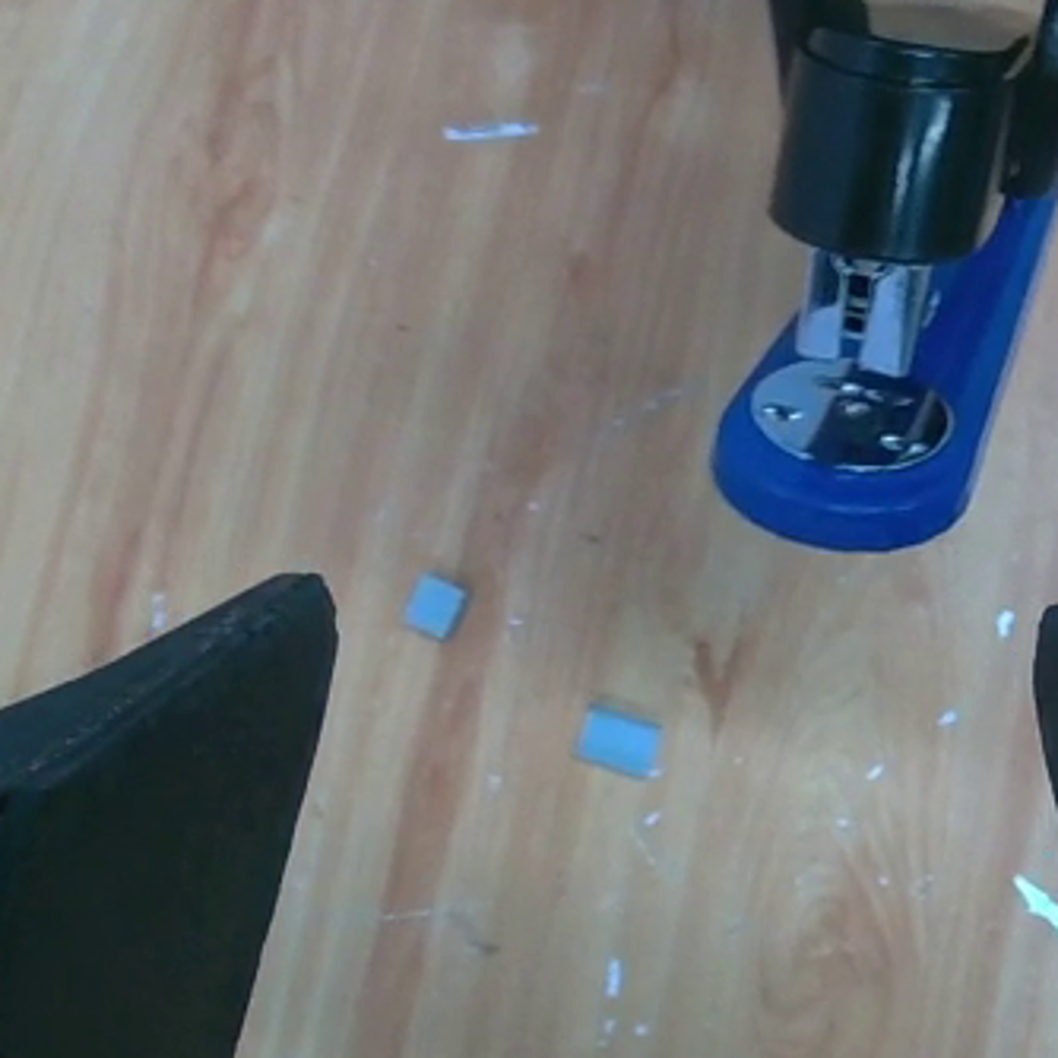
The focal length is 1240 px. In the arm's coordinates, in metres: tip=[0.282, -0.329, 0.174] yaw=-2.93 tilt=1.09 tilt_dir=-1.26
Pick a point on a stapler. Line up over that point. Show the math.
Stapler: pixel (932, 118)
Going straight down, the gripper lands at: (803, 678)
Gap right in the picture ≈ 0.031 m
Gap up in the picture ≈ 0.055 m
Picture right, in the arm's axes = (cos(yaw), sin(yaw)) = (cos(-2.93), sin(-2.93)) = (-0.978, -0.210)
Picture up, in the arm's axes = (-sin(yaw), cos(yaw)) = (0.210, -0.978)
Move = gap right * picture right + gap up * picture up = 0.031 * (-0.978, -0.210) + 0.055 * (0.210, -0.978) = (-0.019, -0.060) m
Goal = tip + move = (0.282, -0.329) + (-0.019, -0.060) = (0.263, -0.389) m
Length of the move = sqrt((-0.019)^2 + (-0.060)^2) = 0.063 m
Lined up already (within 0.02 m)? 0.063 >= 0.02, so no
